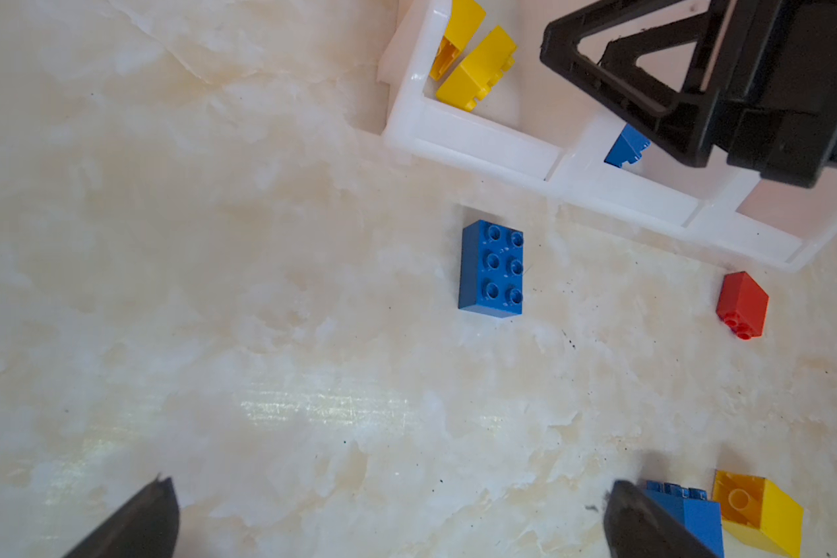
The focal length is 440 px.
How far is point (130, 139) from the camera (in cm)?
21.3
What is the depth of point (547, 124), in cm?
28.7
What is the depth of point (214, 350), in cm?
20.6
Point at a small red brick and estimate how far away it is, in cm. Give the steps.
Location: (743, 304)
Edges: (736, 336), (748, 274)
Size in pixels = √((748 − 736)² + (336 − 274)²) = 63 px
Real size ≈ 4.8 cm
Depth = focal length × real size / size in pixels = 440 × 4.8 / 63 = 33.5 cm
